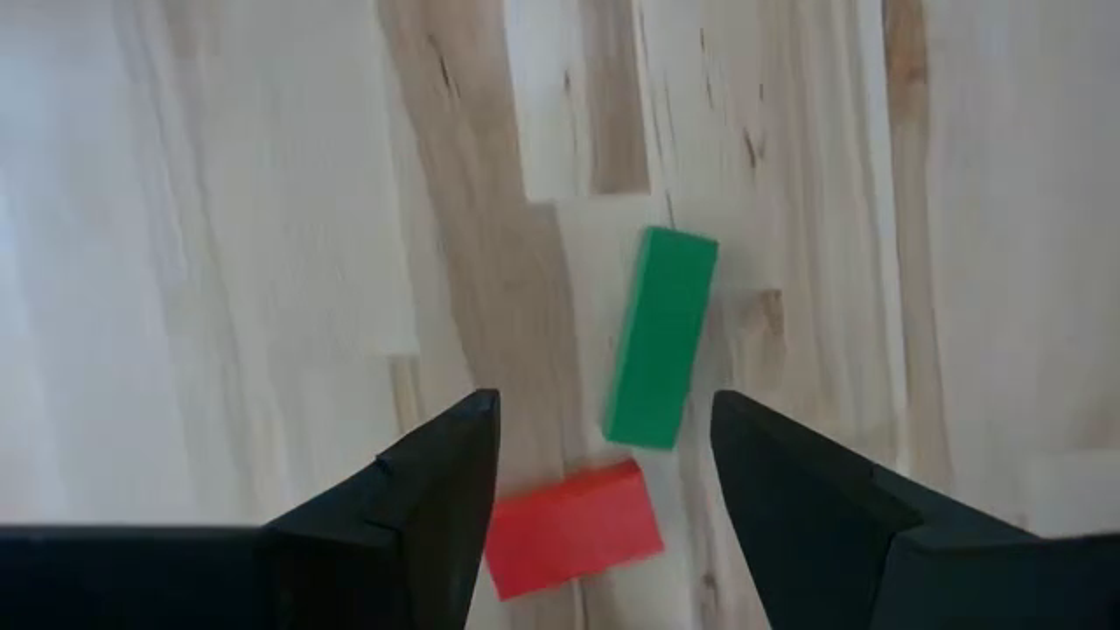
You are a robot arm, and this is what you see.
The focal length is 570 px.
Q1. Considering the location of the green bar block near column 667, row 308, what displacement along the camera's left/right, up/down and forward/back would the red block near column 573, row 527 need to reach it? (Unit: cm)
A1. right 3.2cm, up 7.7cm, back 0.7cm

Q2. Based on the image, is the green bar block near column 667, row 308 less than 6cm across? True or false?
A2. true

